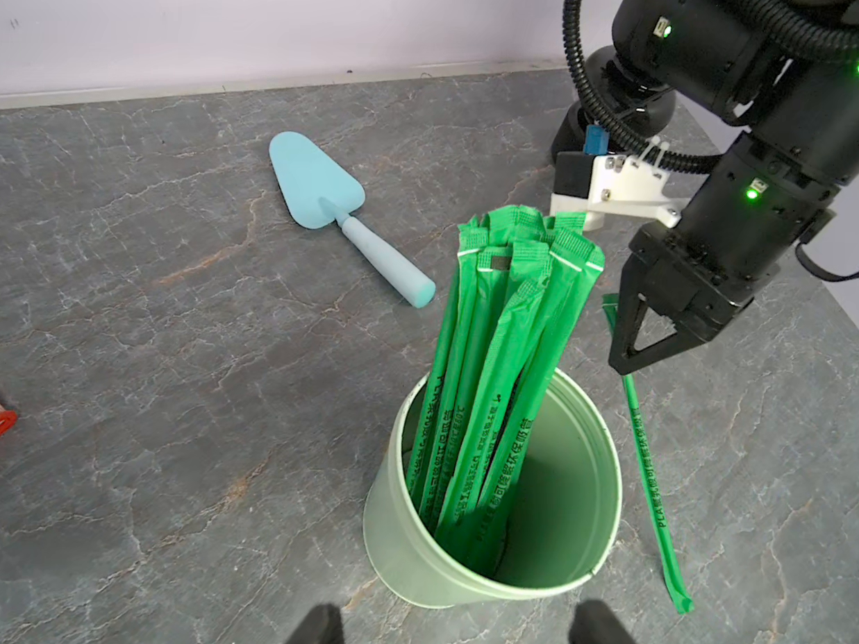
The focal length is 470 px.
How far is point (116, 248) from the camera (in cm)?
36.7
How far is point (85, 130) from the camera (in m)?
0.405
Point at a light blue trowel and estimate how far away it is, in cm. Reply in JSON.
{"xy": [321, 192], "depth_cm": 42.5}
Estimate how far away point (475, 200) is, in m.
0.487
